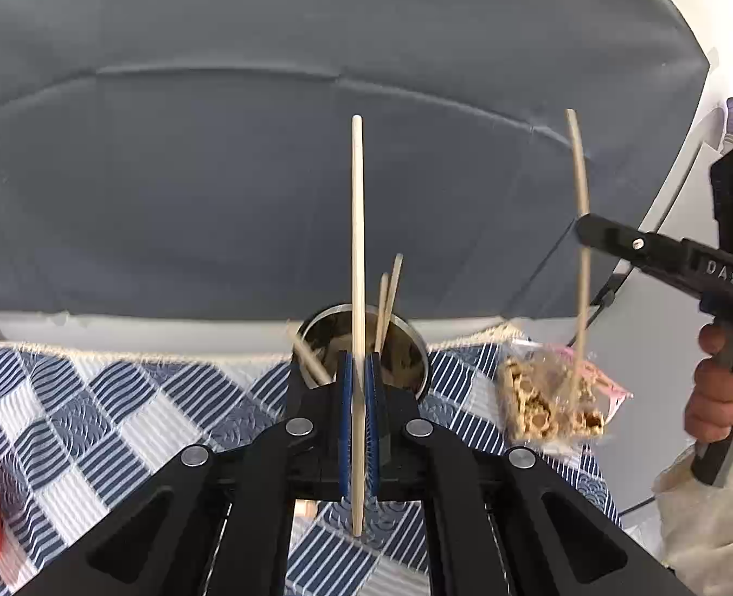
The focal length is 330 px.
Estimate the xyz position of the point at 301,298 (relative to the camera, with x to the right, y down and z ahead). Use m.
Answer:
(-0.078, 0.000, 0.399)

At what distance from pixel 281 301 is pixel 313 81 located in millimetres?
256

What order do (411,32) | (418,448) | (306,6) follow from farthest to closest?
(411,32)
(306,6)
(418,448)

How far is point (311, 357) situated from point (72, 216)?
29.4cm

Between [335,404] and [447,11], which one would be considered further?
[447,11]

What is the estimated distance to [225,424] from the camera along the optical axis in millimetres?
320

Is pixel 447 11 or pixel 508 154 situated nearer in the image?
pixel 447 11

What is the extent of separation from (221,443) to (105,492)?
14.8cm

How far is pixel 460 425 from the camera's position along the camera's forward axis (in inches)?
15.50

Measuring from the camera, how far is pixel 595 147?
0.316 metres

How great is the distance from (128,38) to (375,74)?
21.0cm

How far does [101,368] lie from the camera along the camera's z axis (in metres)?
0.306

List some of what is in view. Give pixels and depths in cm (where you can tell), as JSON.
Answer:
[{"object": "metal cup", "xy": [413, 355], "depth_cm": 26.4}, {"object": "large grey cushion", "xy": [302, 143], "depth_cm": 26.0}, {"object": "pale wooden chopstick", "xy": [357, 230]}]

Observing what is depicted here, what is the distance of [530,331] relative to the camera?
0.578 metres

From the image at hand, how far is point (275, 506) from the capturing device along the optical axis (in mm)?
54

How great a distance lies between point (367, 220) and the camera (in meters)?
0.337

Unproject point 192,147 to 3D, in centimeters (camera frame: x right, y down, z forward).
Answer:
(-14.8, -12.7, 23.5)

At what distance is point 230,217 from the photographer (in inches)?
11.65
